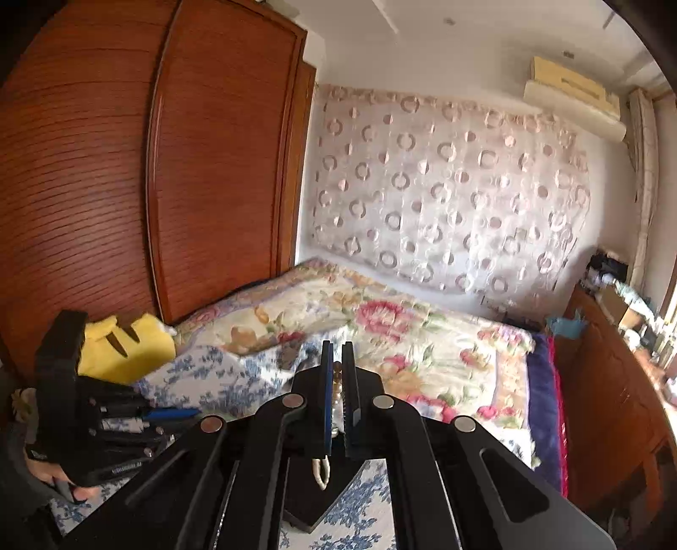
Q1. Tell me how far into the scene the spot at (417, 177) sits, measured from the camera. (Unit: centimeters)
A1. 179.4

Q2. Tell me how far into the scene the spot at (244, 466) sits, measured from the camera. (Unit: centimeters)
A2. 5.1

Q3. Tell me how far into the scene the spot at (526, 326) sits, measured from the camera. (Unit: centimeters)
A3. 159.5

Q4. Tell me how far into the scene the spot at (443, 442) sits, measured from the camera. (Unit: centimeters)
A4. 6.6

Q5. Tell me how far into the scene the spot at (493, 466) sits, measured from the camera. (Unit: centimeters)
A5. 5.1

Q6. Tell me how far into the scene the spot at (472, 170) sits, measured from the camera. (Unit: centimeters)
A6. 157.6

